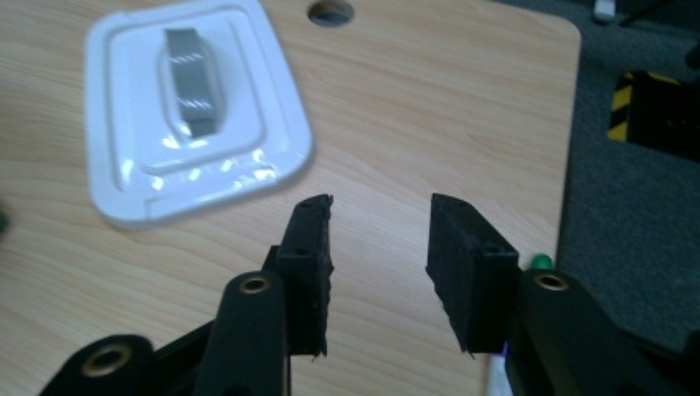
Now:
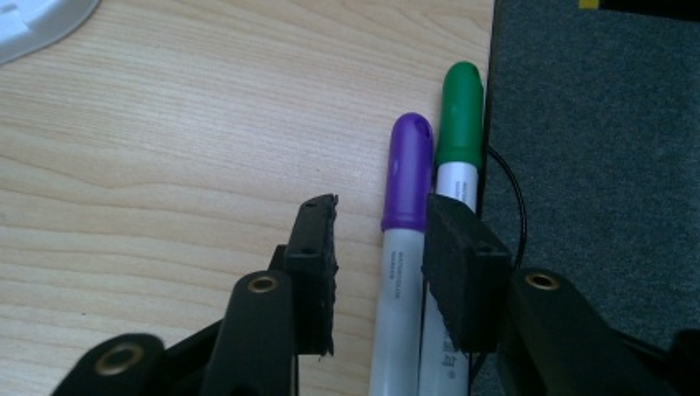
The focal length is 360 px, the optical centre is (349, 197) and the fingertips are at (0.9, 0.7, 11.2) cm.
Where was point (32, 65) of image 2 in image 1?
[270, 201]
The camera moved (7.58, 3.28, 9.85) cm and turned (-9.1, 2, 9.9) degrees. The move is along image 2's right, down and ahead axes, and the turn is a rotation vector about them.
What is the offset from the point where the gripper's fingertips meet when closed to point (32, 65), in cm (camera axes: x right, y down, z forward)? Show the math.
In image 1: (270, 201)
Lens distortion: small
Corrected for the turn = (270, 201) rotated by (9.1, -2, -9.9) degrees = (253, 158)
Parallax in x = 253 - 32 = 221 px
Pixels from centre = 253 - 349 = -96 px
Depth = (focal length * move right - pixels from centre * move ahead) / parallax = (360 * 7.58 - (-96) * 9.85) / 221 = (2728.8 - (-945.6)) / 221 = 3674.4 / 221 = 16.6 cm
Right of the camera ≈ -14.8 cm
Down from the camera ≈ -6.2 cm
Offset = (right, down, depth) - fingertips = (-14.8, -6.2, 16.6) - (0.9, 0.7, 11.2) = (-15.7, -6.9, 5.4) cm
Is that point where the fingertips would close? no
